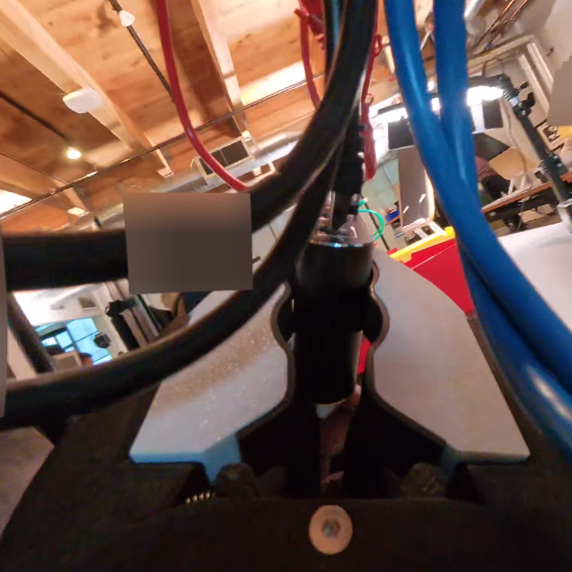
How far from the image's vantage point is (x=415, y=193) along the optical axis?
4.197 feet

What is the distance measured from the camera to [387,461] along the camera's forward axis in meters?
0.07

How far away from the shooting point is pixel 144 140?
459.9cm

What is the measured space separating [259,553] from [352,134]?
0.271ft

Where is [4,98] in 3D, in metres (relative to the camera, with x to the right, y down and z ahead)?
(-2.384, -1.633, 3.499)

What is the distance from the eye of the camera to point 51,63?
2865 mm

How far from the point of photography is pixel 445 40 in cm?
6.7

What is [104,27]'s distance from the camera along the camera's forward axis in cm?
318.2

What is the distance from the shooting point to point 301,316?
11.3cm

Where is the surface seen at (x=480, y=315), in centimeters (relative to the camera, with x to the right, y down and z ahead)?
(3.6, 0.5, 6.3)

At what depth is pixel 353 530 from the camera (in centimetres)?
5.1

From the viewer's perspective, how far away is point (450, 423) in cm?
6.6

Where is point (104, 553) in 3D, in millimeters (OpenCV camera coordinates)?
(-23, 34, 52)
